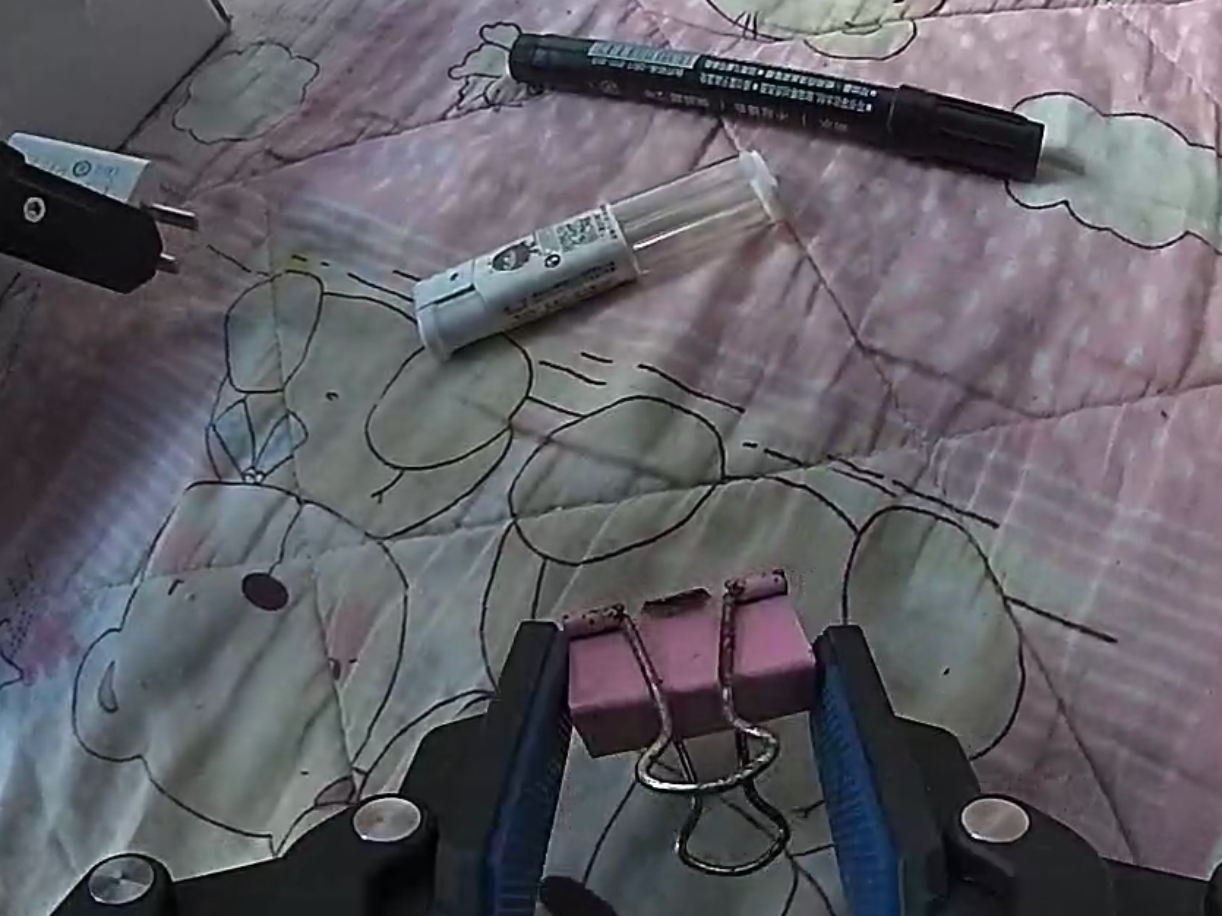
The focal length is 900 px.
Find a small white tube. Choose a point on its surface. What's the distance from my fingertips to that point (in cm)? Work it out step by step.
Where the fingertips would meet: at (695, 666), depth ≈ 12.9 cm
Small white tube: at (627, 240), depth ≈ 18.5 cm
Forward = object depth - fingertip depth = 18.5 - 12.9 = 5.6 cm
Right of the fingertips ≈ -1.4 cm
Down from the fingertips ≈ -7.3 cm
Total distance = sqrt(forward^2 + right^2 + down^2) = sqrt(5.6^2 + (-1.4)^2 + (-7.3)^2) = 9.3 cm
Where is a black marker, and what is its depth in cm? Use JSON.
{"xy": [935, 128], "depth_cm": 18.2}
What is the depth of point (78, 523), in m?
0.18
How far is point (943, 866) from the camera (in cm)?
7.3
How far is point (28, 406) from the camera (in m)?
0.20
